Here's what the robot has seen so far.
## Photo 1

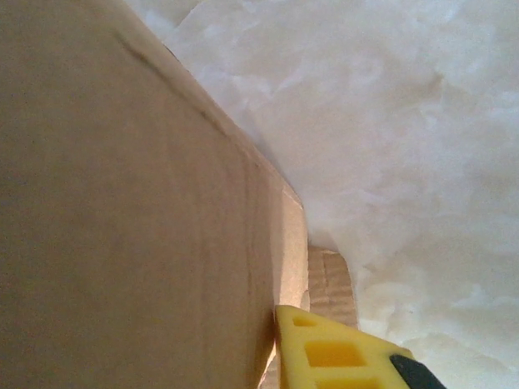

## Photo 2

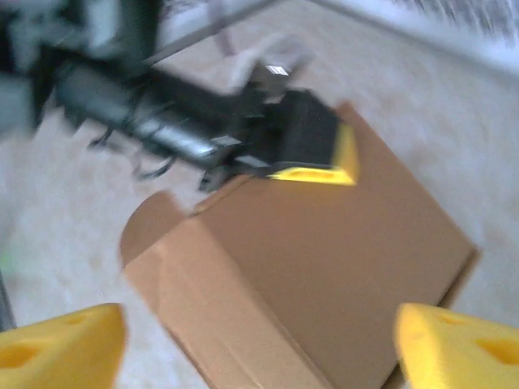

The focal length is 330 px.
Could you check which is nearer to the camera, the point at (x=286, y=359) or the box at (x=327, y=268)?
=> The point at (x=286, y=359).
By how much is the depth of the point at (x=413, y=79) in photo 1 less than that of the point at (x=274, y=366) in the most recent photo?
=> 31mm.
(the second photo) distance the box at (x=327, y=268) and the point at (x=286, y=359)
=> About 58mm.
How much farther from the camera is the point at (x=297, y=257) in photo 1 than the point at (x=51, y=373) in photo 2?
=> 72mm.
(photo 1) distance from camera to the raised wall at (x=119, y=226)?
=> About 50mm.
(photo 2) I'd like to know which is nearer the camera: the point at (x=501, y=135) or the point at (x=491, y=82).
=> The point at (x=501, y=135).
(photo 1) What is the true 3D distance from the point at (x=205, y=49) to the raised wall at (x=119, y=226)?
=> About 158mm.
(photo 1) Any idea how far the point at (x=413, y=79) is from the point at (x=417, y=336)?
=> About 108mm.
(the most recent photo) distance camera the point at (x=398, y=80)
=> About 521mm.
